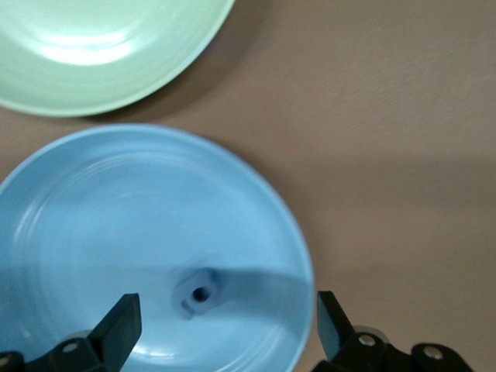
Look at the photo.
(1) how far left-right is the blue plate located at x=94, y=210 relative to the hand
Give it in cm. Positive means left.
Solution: 8.6
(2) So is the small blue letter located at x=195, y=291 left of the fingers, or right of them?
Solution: left
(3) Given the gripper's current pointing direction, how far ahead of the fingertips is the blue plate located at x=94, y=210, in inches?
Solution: 1.1
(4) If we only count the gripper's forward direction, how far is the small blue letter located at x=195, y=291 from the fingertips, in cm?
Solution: 2.1
